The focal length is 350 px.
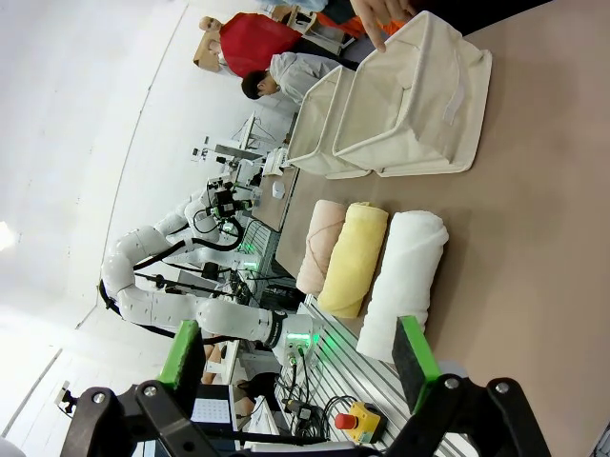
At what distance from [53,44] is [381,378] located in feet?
17.367

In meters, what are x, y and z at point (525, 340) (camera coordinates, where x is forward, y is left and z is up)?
(0.311, -0.238, -0.114)

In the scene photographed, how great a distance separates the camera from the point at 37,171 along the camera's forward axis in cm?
362.0

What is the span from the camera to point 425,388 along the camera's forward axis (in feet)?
0.315

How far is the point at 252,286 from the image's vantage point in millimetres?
2165

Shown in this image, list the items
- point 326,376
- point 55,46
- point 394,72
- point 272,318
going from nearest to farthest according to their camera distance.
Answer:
point 394,72 → point 326,376 → point 272,318 → point 55,46

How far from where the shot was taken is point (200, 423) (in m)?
1.135

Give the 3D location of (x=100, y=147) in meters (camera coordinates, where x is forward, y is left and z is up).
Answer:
(3.848, 2.671, 1.147)

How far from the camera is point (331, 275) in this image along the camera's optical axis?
63.9cm

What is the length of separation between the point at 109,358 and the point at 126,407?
4.452 meters

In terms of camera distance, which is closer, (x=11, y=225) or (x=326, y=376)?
(x=326, y=376)

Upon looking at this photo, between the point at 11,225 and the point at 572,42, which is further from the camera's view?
the point at 11,225

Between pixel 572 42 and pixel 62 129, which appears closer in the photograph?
pixel 572 42

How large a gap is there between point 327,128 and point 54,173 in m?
4.582

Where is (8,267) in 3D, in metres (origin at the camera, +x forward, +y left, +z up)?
(3.670, 4.335, -0.461)

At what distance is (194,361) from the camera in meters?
0.120

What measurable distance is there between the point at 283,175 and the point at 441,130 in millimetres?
1832

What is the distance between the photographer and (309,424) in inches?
37.48

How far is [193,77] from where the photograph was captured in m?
3.992

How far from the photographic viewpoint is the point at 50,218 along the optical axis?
381.6cm

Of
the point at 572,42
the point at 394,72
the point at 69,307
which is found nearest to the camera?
the point at 572,42

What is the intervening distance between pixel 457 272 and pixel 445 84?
10.39 inches

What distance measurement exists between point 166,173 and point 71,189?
54.15 inches
